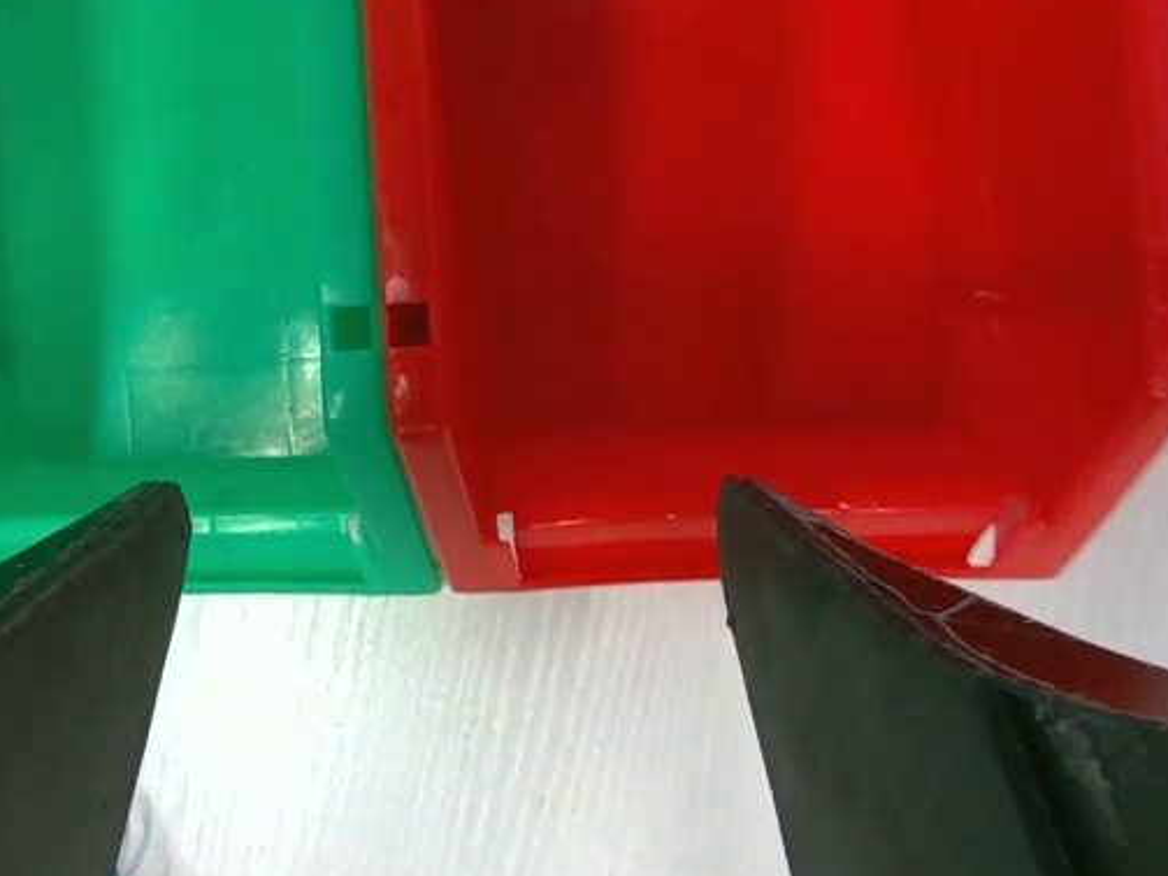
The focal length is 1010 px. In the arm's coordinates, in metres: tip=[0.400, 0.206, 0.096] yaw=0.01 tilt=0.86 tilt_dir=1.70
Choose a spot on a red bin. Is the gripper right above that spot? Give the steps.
Red bin: pixel (790, 207)
Where the gripper would land: (463, 478)
Offset right in the picture ≈ 0.066 m
Offset up in the picture ≈ 0.053 m
Picture right, in the arm's axes = (cos(yaw), sin(yaw)) = (cos(0.01), sin(0.01)) = (1.000, 0.010)
Picture up, in the arm's axes = (-sin(yaw), cos(yaw)) = (-0.010, 1.000)
Move = offset right × picture right + offset up × picture up = 0.066 × (1.000, 0.010) + 0.053 × (-0.010, 1.000) = (0.065, 0.054) m
New position = tip + move = (0.400, 0.206) + (0.065, 0.054) = (0.465, 0.260) m
Distance to move = √(0.065² + 0.054²) = 0.085 m
Lined up (within 0.02 m)? 0.085 ≥ 0.02, so no
